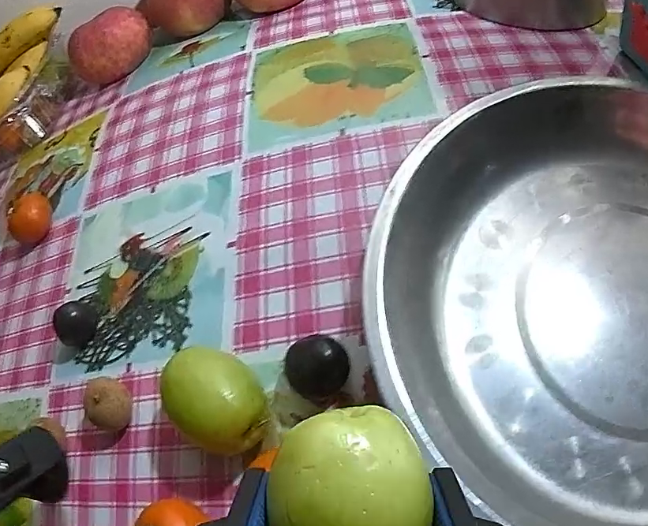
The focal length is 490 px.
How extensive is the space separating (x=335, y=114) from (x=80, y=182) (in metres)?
0.195

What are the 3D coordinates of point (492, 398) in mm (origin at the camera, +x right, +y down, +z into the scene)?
(66, 52, 177)

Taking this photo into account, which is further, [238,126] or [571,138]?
[238,126]

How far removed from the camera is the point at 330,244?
237 mm

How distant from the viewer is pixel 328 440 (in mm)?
96

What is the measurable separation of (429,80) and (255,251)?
5.93 inches

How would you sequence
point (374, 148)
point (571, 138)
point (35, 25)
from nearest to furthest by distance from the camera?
point (571, 138)
point (374, 148)
point (35, 25)

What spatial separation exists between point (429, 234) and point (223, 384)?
107 millimetres

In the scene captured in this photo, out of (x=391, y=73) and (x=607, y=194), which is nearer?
(x=607, y=194)

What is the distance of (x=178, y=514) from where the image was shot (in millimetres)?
159

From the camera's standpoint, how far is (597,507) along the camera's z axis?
142mm

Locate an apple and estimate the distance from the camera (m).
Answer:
(351, 514), 0.086 m

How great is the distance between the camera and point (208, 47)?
1.256ft

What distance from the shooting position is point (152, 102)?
0.352 meters

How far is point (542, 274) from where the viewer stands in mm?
200

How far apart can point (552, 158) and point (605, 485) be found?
15.8 cm

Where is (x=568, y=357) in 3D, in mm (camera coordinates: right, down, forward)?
(101, 36, 178)

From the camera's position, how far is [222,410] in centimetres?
17.1
